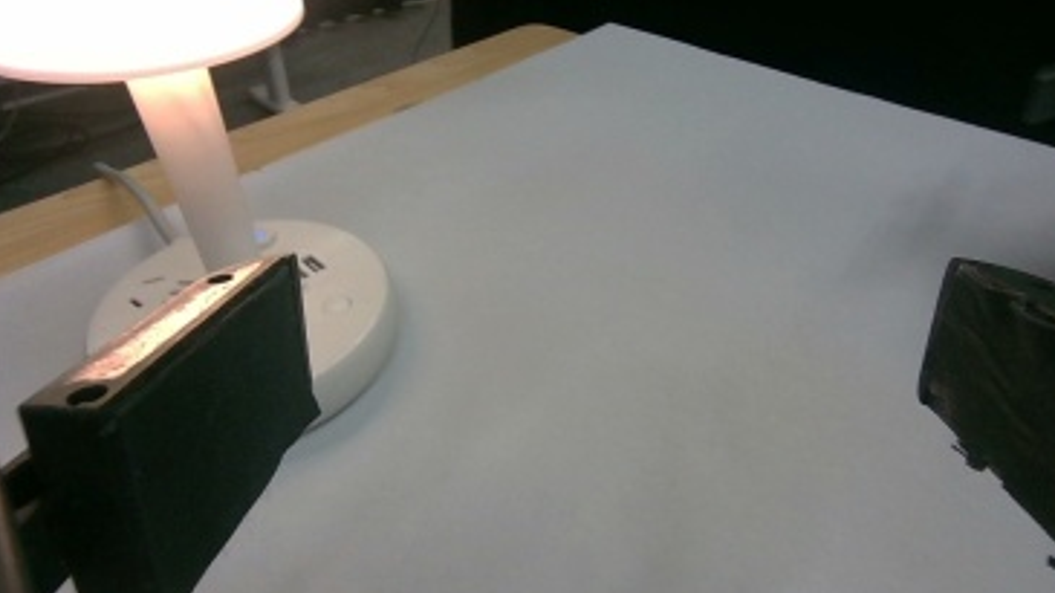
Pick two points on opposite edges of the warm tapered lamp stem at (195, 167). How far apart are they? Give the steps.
Actual span ≈ 2.0 cm
Edge pixels: (168, 177), (228, 157)
Span in the image = √((228 − 168)² + (177 − 157)²) = 63 px
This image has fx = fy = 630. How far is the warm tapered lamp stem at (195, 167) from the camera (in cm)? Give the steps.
Depth = focal length × actual span ÷ span in the image = 630 × 2.0 ÷ 63 = 20.0 cm
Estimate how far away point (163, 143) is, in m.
0.203
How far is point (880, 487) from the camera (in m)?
0.239
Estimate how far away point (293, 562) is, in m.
0.205
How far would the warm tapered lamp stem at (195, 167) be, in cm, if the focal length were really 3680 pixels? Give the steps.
Depth = focal length × actual span ÷ span in the image = 3680 × 2.0 ÷ 63 = 116.8 cm
